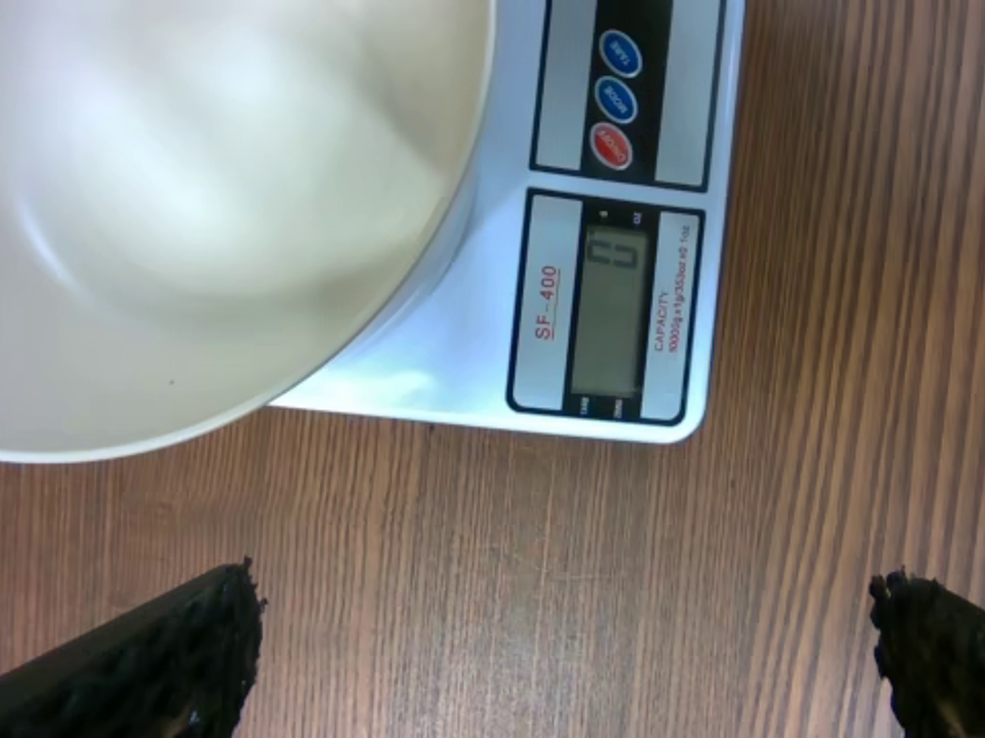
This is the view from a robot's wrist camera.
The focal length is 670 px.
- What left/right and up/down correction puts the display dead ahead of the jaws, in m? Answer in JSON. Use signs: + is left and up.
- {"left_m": -0.009, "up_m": 0.005}
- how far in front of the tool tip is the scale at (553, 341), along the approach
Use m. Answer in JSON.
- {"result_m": 0.115}
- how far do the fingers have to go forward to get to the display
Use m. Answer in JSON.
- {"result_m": 0.123}
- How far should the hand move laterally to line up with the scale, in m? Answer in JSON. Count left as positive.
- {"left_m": 0.009}
